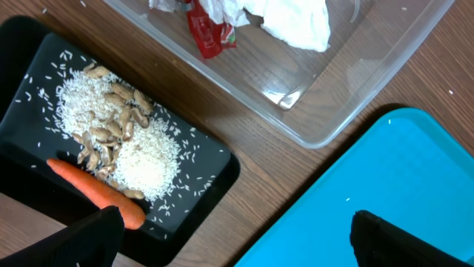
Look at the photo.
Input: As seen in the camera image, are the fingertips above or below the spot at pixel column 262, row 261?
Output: above
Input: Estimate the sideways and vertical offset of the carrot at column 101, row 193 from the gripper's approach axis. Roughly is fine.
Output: 7 inches to the left / 5 inches down
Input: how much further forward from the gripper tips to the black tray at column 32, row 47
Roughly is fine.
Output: 8 inches
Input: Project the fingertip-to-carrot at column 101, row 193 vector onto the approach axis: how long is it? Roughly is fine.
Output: 6 inches
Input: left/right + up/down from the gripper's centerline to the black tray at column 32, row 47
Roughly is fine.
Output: 9 inches to the left / 2 inches up
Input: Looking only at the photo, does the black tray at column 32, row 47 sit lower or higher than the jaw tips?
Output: higher
